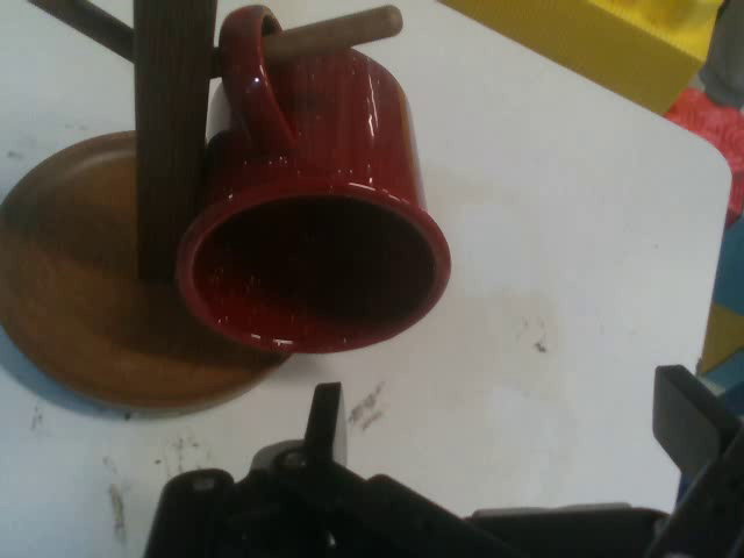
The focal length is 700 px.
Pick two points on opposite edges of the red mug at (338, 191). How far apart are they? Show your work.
Actual span ≈ 7.9 cm
Endpoints: (207, 167), (424, 208)
Apparent span = sqrt((424 - 207)^2 + (208 - 167)^2) = 221 px
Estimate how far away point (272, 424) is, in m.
0.311
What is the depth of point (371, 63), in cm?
27.5
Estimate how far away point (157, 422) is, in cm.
29.9
